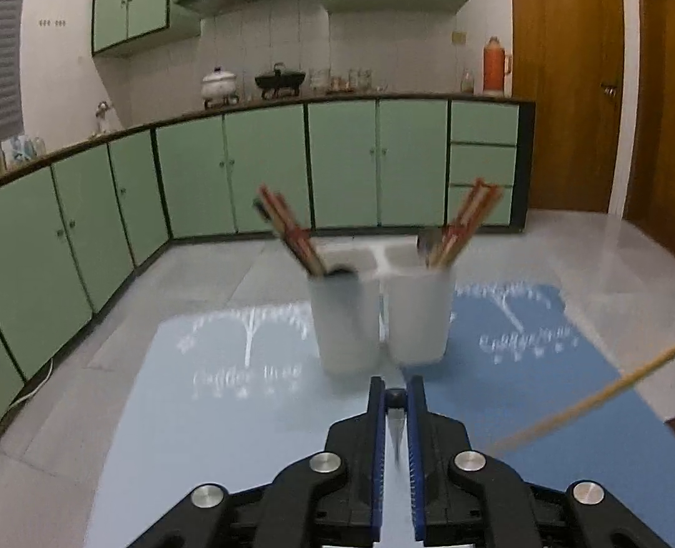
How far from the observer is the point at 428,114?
1774 mm

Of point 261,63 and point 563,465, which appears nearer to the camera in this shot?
point 563,465

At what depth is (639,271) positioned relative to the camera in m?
1.541

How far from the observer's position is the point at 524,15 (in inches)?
72.66

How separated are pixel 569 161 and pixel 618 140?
0.463 meters

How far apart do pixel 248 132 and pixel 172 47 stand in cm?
113.9

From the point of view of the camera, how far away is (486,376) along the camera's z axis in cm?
37.9

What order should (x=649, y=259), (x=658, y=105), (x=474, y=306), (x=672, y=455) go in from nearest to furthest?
(x=672, y=455) < (x=474, y=306) < (x=649, y=259) < (x=658, y=105)

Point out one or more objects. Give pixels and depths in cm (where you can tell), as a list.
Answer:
- black chopstick [396, 397]: 11.5 cm
- white translucent utensil holder [419, 316]: 37.8 cm
- tan wooden chopstick [588, 404]
- table mat [195, 425]: 35.0 cm

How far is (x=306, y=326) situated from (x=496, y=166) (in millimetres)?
1730

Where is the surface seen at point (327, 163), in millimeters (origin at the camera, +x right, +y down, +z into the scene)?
(-62, -578, 1962)

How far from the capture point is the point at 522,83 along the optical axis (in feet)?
6.781

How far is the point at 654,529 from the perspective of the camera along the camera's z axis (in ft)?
0.574

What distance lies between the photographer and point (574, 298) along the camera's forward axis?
1.388 m

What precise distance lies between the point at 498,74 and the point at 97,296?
229.9cm

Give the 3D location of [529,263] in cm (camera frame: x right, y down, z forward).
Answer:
(92.1, -5.6, 168.9)

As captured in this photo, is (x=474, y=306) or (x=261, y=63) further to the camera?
(x=261, y=63)

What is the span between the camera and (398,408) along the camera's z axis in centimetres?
11.5
